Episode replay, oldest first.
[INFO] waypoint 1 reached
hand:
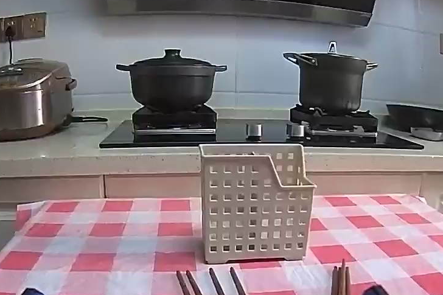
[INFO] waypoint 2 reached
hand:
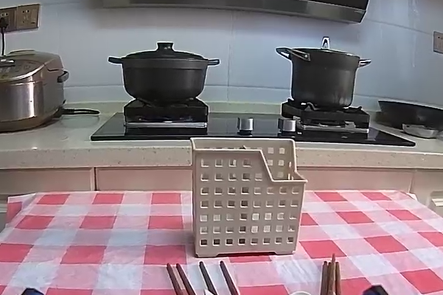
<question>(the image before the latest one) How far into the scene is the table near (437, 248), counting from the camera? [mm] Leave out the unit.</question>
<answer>522</answer>
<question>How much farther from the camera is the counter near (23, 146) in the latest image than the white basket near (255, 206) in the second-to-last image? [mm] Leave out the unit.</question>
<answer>255</answer>
